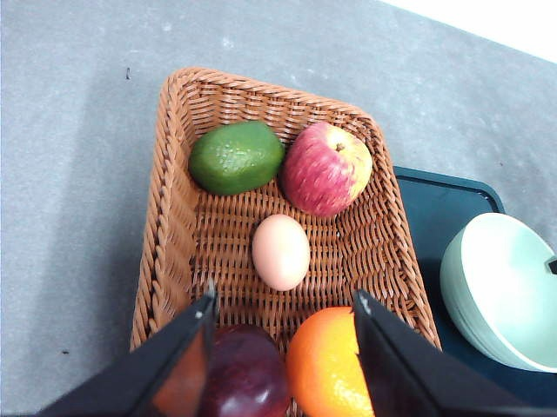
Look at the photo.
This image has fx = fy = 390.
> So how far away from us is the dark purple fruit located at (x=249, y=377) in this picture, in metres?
0.209 metres
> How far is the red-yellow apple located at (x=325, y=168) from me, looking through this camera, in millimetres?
299 millimetres
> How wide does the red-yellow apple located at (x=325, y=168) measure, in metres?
0.068 metres
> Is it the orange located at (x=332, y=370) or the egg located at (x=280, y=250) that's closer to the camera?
the orange
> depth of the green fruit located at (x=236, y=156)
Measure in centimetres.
29.1 centimetres
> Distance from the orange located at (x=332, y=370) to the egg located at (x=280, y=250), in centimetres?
8.8 centimetres
